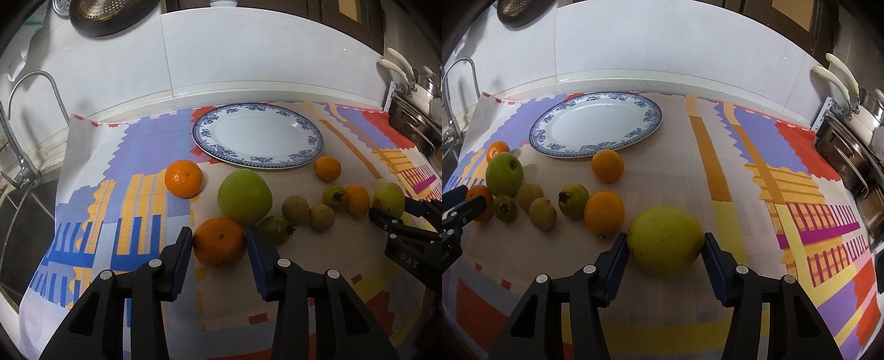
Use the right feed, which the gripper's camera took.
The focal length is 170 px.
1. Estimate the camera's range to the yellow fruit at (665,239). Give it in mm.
90 mm
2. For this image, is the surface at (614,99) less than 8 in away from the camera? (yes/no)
no
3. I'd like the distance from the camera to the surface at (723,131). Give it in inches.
10.5 in
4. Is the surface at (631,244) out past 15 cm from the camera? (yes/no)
no
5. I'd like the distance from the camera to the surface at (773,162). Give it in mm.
235 mm
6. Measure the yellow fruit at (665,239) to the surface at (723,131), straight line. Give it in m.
0.240 m
